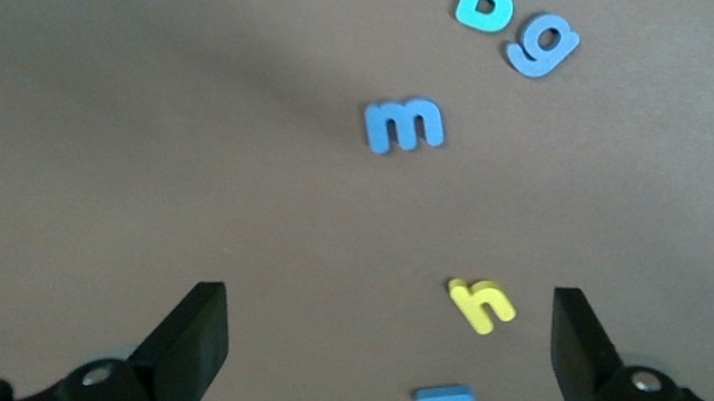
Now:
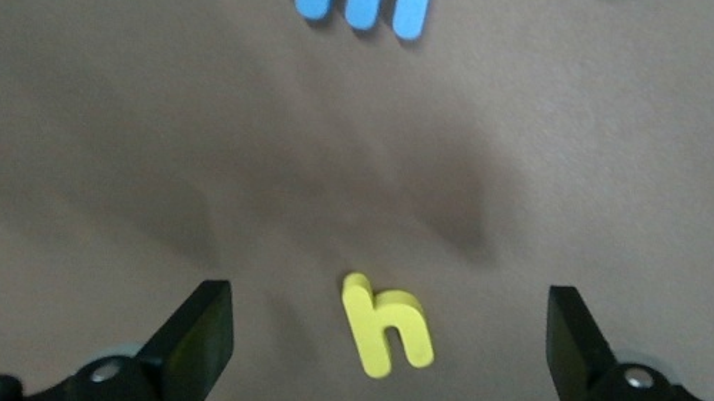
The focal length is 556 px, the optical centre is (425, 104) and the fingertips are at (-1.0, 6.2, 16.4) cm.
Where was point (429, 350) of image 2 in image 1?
[511, 309]
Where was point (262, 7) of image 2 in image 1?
[353, 155]
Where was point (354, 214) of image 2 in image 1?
[442, 247]
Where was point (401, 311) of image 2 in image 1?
[488, 292]
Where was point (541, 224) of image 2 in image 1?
[553, 217]
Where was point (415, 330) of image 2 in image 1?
[499, 301]
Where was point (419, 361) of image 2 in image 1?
[507, 318]
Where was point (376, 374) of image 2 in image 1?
[484, 332]
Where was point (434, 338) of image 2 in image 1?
[512, 302]
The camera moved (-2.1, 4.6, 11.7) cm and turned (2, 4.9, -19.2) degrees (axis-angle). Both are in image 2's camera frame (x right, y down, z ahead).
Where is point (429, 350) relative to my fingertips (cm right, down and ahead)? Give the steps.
In image 1: (511, 309)
Lens distortion: small
With the camera's turn undone = (511, 309) rotated by (-2, -4.9, 19.2) degrees = (389, 339)
Disparity in x = 389 - 429 = -40 px
Pixels from centre = 389 - 425 = -36 px
Depth = (focal length * move right - pixels from centre * move ahead) / disparity = (556 * (-2.1) - (-36) * 11.7) / (-40) = (-1167.6 - (-421.2)) / (-40) = -746.4 / (-40) = 18.7 cm
Right of the camera = (x - centre x) * depth / focal length = (429 - 425) * 18.7 / 556 = 0.1 cm
Down from the camera = (y - centre y) * depth / focal length = (350 - 104) * 18.7 / 556 = 8.3 cm
From the fingertips = (right, down, depth) - fingertips = (0.1, 8.3, 18.7) - (-1.0, 6.2, 16.4) = (1.1, 2.1, 2.3) cm
Would the fingertips close on that exact spot? no
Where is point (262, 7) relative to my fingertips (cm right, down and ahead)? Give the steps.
In image 1: (353, 155)
Lens distortion: small
With the camera's turn undone = (353, 155) rotated by (-2, -4.9, 19.2) degrees = (288, 140)
Disparity in y = 140 - 7 = 133 px
Pixels from centre = 140 - 104 = 36 px
Depth = (focal length * move down - pixels from centre * move ahead) / disparity = (556 * 4.6 - 36 * 11.7) / 133 = (2557.6 - 421.2) / 133 = 2136.4 / 133 = 16.1 cm
Right of the camera = (x - centre x) * depth / focal length = (262 - 425) * 16.1 / 556 = -4.7 cm
Down from the camera = (y - centre y) * depth / focal length = (7 - 104) * 16.1 / 556 = -2.8 cm
From the fingertips = (right, down, depth) - fingertips = (-4.7, -2.8, 16.1) - (-1.0, 6.2, 16.4) = (-3.7, -9.0, -0.3) cm
Would the fingertips close on that exact spot? no
